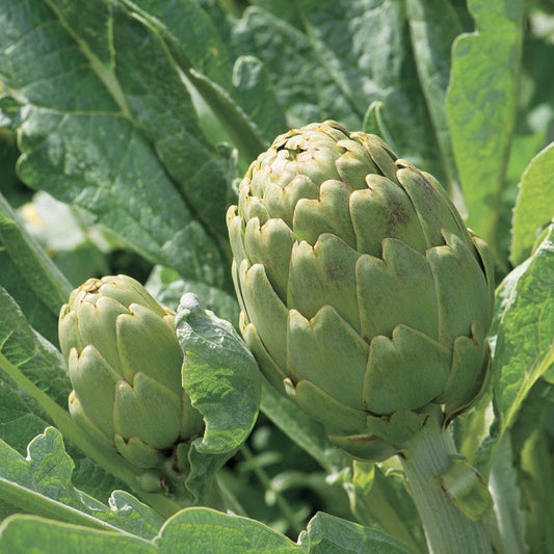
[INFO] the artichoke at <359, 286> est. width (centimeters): 9
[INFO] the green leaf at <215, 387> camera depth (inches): 20
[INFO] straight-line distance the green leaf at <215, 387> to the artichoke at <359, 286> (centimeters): 7
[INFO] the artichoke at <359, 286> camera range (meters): 0.47
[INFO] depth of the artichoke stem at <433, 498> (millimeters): 518
